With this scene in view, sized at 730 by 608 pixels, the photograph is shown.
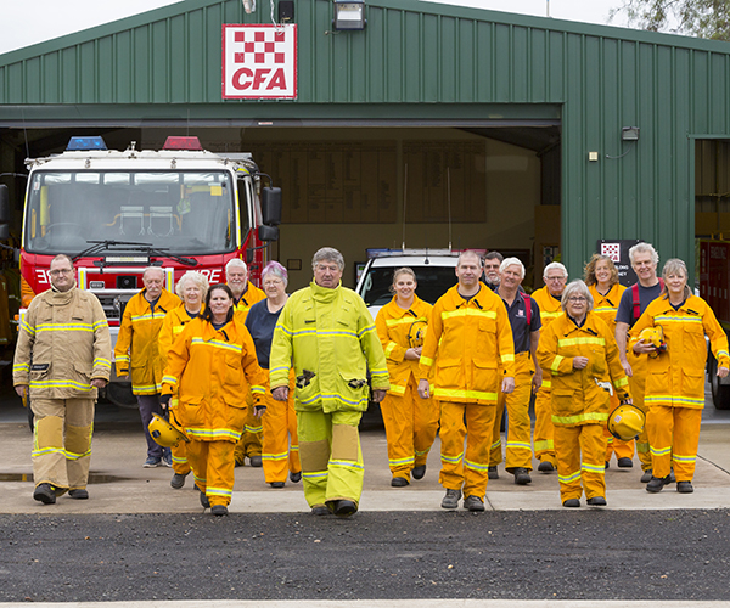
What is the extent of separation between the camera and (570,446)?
25.0ft

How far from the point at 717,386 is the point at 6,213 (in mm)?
8979

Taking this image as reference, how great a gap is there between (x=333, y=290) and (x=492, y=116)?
814cm

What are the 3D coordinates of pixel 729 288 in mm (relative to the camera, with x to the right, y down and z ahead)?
(4782, -200, 14125)

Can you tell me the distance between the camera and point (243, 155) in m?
12.9

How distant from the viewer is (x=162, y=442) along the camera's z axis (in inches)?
300

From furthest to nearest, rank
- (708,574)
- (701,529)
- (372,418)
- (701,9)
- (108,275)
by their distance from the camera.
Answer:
(701,9) → (372,418) → (108,275) → (701,529) → (708,574)

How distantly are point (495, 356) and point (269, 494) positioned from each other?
2.08m

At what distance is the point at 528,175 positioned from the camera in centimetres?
2783

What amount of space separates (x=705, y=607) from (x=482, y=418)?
8.39ft

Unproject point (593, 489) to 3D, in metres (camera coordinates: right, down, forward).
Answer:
(1.60, 1.30, 7.55)

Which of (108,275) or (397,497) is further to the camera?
(108,275)

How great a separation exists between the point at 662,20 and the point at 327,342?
121 feet

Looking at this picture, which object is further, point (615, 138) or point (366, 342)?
point (615, 138)

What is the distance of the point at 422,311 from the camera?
348 inches

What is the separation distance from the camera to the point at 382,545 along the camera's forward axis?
6.42m

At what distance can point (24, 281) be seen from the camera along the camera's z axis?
11.4 meters

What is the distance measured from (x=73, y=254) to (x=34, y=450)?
3.73 m

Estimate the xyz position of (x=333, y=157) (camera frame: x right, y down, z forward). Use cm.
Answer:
(-79, -373, 2738)

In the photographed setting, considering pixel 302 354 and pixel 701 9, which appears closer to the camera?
pixel 302 354

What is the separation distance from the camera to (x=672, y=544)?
6.43m

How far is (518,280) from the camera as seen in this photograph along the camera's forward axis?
8594 mm

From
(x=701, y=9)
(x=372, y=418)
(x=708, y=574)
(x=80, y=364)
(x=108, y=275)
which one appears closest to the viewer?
(x=708, y=574)
